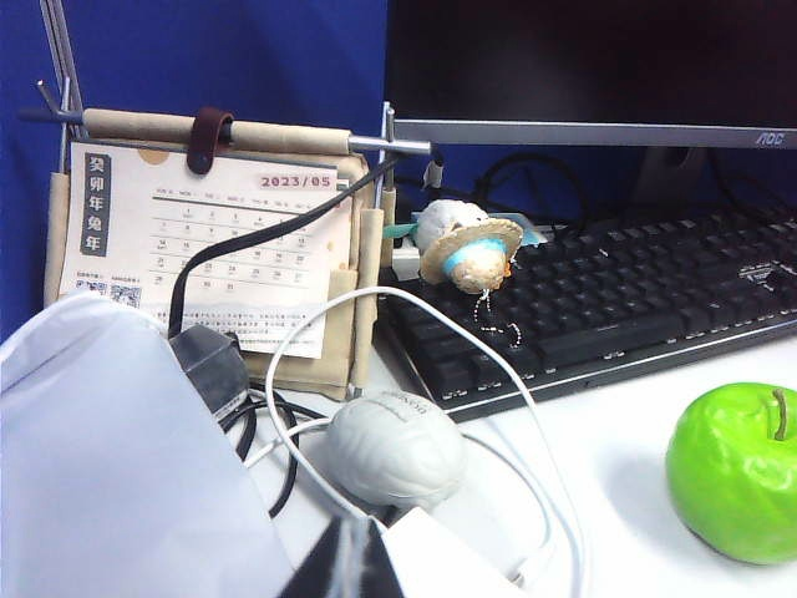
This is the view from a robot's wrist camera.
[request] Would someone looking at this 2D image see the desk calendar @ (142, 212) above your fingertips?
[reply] Yes
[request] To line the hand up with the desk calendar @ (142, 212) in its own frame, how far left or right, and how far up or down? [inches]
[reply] Left 6.0 inches / down 1.5 inches
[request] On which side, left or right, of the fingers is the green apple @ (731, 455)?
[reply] Right
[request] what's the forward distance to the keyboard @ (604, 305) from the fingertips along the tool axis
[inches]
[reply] About 11.3 inches
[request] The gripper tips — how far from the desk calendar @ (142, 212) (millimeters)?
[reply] About 301 millimeters
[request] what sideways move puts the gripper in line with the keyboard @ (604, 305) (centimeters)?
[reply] Right 14.6 centimeters
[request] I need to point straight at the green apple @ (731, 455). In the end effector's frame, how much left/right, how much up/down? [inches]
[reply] Right 5.9 inches / down 4.0 inches
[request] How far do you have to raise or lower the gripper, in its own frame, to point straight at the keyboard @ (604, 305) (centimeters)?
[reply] Down 12.0 centimeters
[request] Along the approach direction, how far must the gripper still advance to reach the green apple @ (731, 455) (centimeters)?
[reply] About 12.3 centimeters
